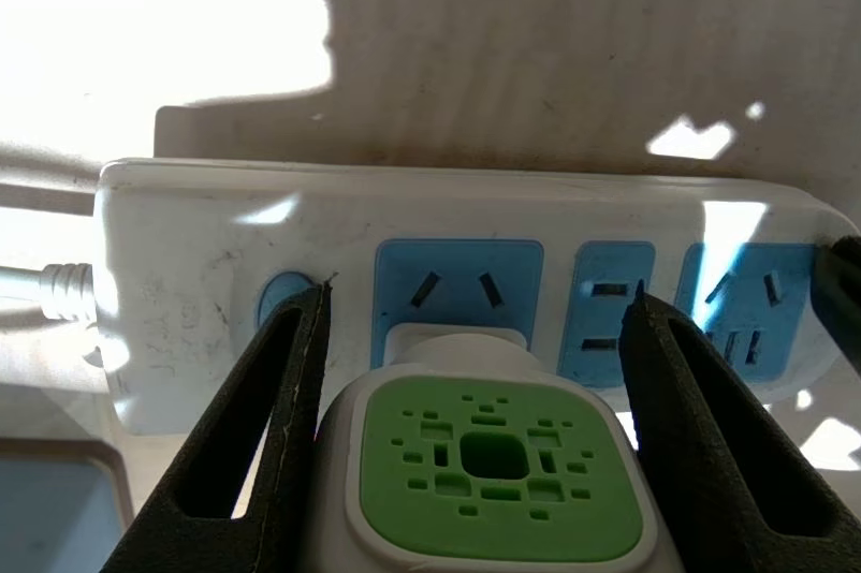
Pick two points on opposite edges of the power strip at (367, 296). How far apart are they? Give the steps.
True span ≈ 15.8 cm
Edge pixels: (97, 296), (807, 296)
Apparent span = 807 − 97 = 710 px
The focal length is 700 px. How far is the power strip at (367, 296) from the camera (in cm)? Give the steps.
Distance from the camera = focal length × true span / apparent span = 700 × 15.8 / 710 = 15.6 cm
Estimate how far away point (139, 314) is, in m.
0.149
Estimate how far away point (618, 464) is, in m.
0.086
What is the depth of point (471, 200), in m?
0.146
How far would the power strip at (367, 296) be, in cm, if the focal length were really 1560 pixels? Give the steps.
Distance from the camera = focal length × true span / apparent span = 1560 × 15.8 / 710 = 34.7 cm
